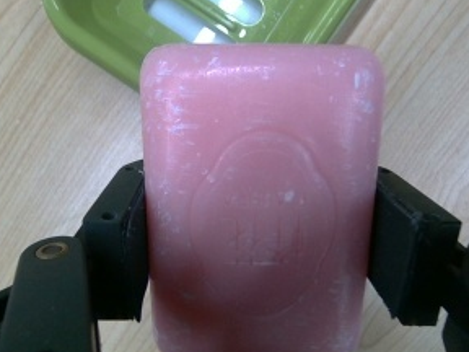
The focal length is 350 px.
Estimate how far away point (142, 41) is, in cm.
13.8
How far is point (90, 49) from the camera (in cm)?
11.6
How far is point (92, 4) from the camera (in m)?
0.131
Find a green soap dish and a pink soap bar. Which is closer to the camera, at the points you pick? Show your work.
Green soap dish: pixel (111, 20), depth ≈ 13.6 cm
Pink soap bar: pixel (261, 111), depth ≈ 6.4 cm
Depths: 6.4 < 13.6
Closer: pink soap bar
